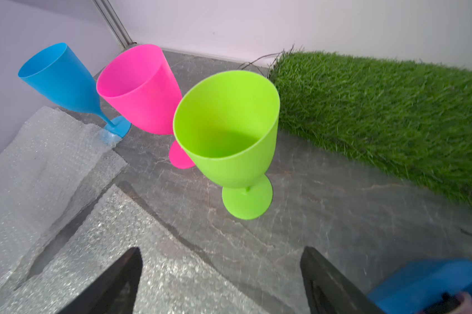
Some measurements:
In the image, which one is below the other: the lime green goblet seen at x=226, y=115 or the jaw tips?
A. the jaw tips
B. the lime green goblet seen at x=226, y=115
A. the jaw tips
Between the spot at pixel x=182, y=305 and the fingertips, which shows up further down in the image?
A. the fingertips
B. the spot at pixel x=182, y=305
B. the spot at pixel x=182, y=305
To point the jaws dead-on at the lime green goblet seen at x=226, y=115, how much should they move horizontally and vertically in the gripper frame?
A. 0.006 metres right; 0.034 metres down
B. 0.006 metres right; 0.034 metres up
B. 0.006 metres right; 0.034 metres up
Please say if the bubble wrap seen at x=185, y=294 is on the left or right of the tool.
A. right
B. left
B. left
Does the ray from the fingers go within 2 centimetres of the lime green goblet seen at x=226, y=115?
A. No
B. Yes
A. No
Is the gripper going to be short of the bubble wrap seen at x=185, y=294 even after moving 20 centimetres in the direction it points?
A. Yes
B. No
B. No
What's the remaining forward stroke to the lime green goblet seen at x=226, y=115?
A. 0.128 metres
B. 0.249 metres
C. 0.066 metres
A. 0.128 metres
